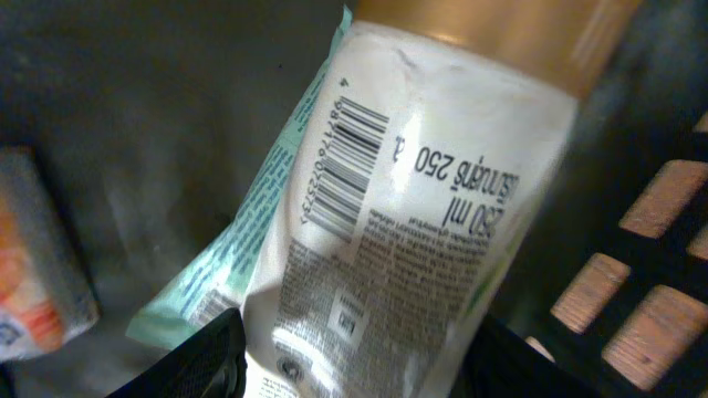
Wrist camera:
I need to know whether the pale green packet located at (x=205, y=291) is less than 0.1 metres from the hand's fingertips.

Yes.

